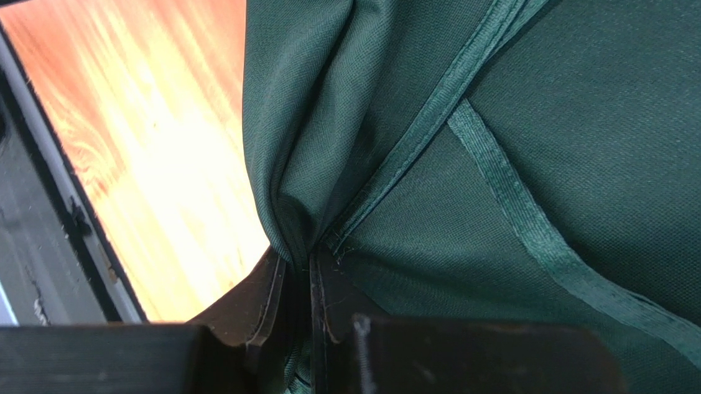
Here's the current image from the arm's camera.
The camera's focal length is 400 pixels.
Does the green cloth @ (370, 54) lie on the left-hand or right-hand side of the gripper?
right
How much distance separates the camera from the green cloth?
11.7 cm
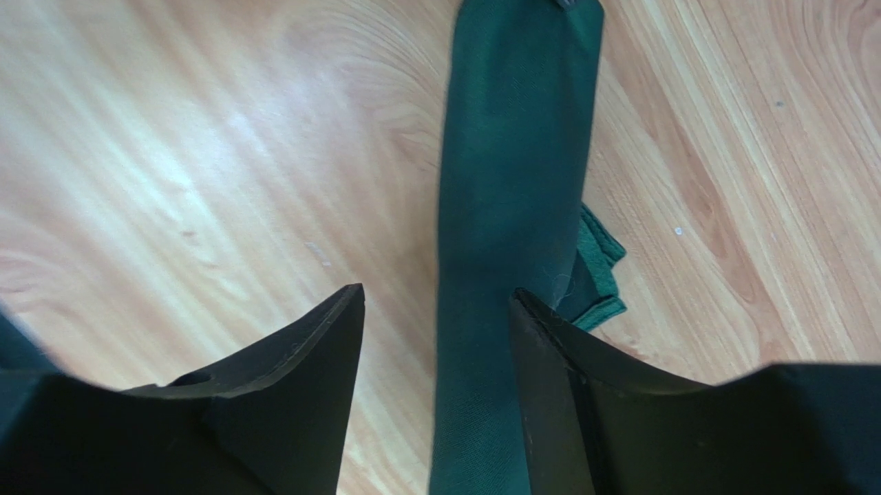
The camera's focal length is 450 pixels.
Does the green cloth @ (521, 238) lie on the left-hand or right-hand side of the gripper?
right
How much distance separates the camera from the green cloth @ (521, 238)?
17.6 cm
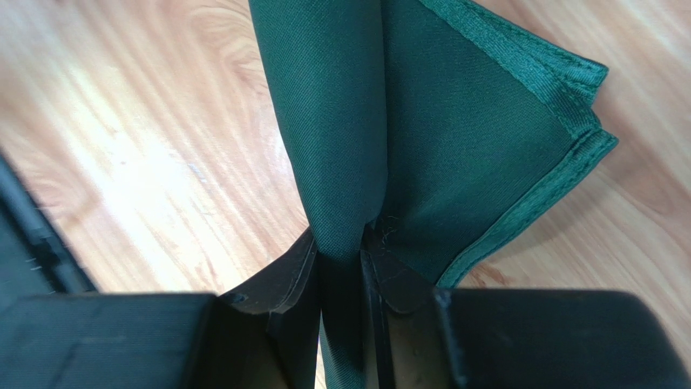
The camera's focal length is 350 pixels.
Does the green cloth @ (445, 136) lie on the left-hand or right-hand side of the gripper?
right
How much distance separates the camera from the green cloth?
13.3 cm
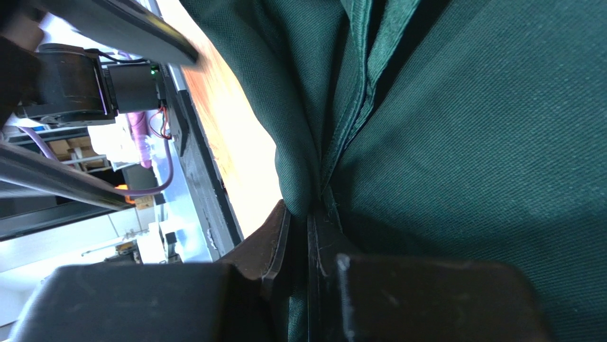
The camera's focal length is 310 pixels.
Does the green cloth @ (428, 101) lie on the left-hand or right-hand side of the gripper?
right
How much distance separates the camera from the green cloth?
8.9 cm
